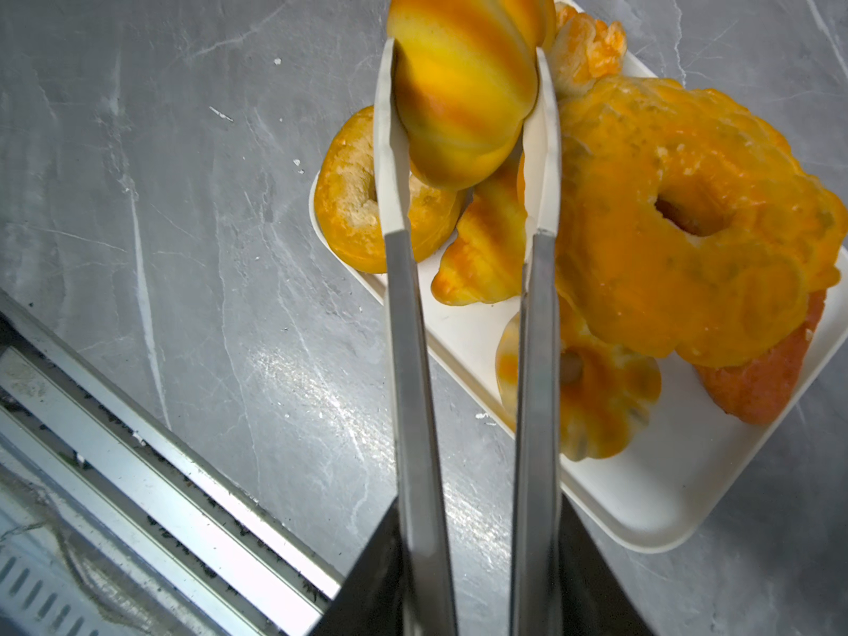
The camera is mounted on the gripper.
To line the gripper up with the striped yellow roll seen at (462, 93), it should move 3 mm to the left and 93 mm up.
To line the gripper up with the croissant seen at (485, 253), it should move 7 mm to the right and 24 mm up.
The off-center distance of the white tray seen at (661, 496) from the gripper centerline is 115 mm to the right.
Along the gripper's pointing direction, the croissant seen at (485, 253) lies ahead of the fingertips by 127 mm.
In the pointing direction, the distance still to close between the jaws and the white tray seen at (661, 496) is 86 mm.
Along the gripper's pointing direction, the striped yellow roll seen at (462, 93) lies ahead of the fingertips by 72 mm.
